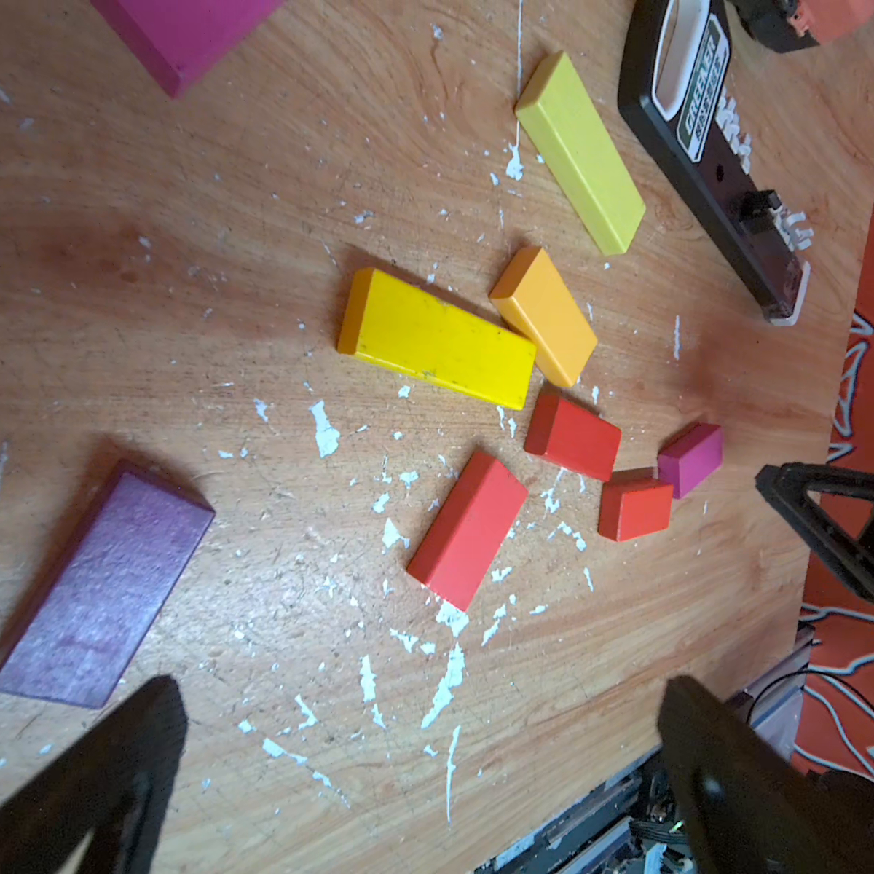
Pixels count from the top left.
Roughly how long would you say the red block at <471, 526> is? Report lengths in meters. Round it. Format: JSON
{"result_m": 0.06}
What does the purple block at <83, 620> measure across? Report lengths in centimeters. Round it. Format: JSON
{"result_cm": 3}
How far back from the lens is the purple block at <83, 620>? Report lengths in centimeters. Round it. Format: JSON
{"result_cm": 13}
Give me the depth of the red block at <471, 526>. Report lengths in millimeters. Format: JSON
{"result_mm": 213}
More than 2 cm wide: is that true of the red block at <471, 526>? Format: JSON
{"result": true}
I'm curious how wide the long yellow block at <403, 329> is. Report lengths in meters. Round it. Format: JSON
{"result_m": 0.03}
